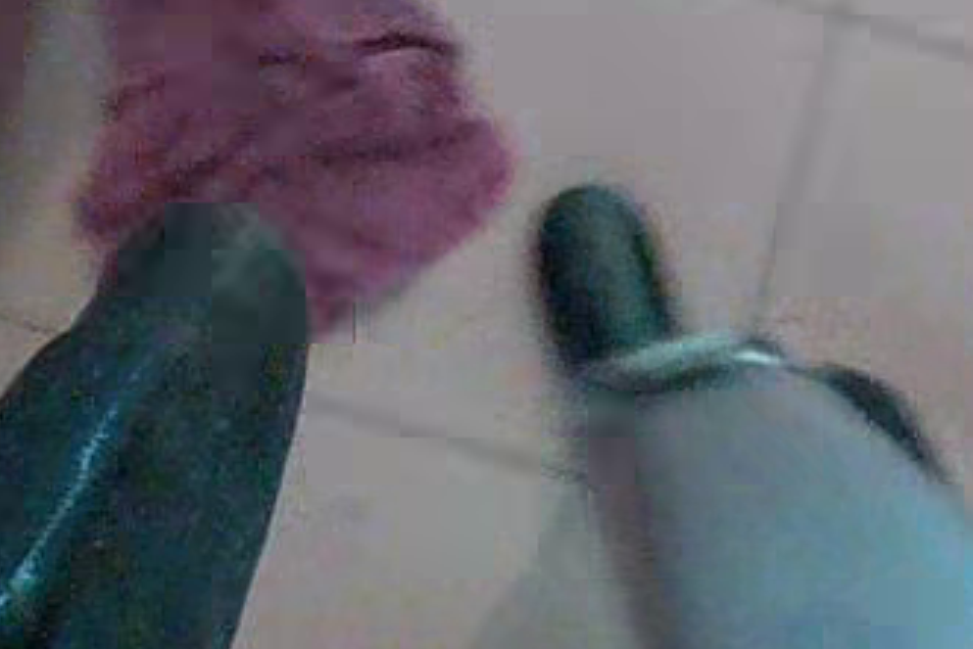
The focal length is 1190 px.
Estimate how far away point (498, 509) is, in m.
0.682
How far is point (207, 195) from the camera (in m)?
0.658
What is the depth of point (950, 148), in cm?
67.8
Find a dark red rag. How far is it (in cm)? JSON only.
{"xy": [280, 86], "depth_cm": 65.8}
